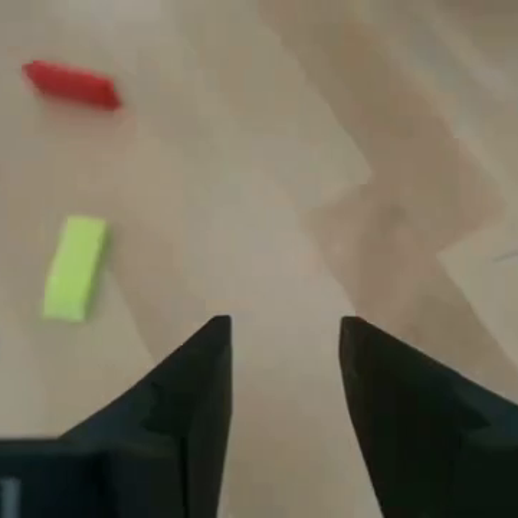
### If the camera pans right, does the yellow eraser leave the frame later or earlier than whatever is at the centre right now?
Earlier

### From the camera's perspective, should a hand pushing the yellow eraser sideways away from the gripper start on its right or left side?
Right

